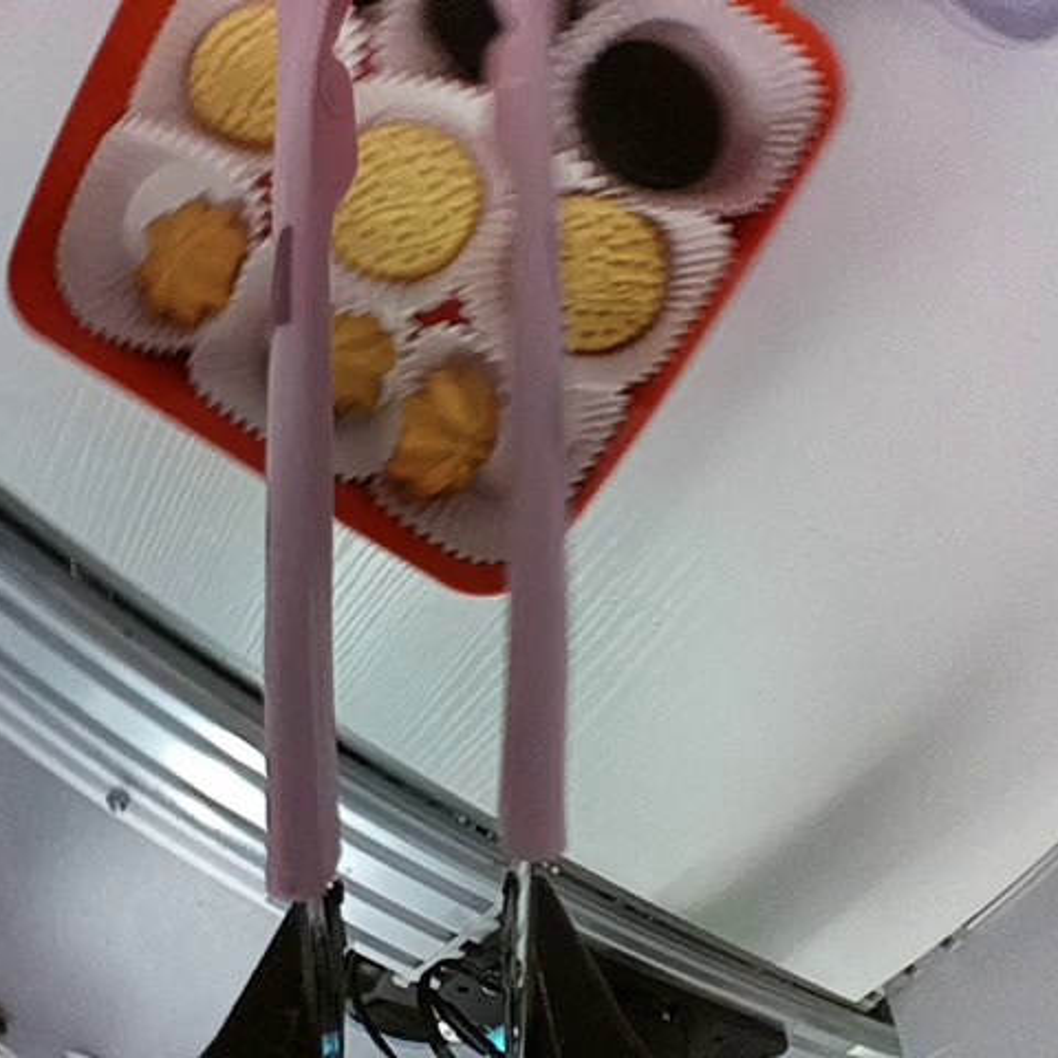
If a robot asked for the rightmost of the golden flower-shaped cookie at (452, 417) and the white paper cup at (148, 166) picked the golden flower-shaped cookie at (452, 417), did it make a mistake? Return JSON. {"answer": "no"}
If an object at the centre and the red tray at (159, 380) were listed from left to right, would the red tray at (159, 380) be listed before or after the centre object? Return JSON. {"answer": "before"}
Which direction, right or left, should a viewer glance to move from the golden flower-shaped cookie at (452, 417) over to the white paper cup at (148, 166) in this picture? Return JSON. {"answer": "left"}
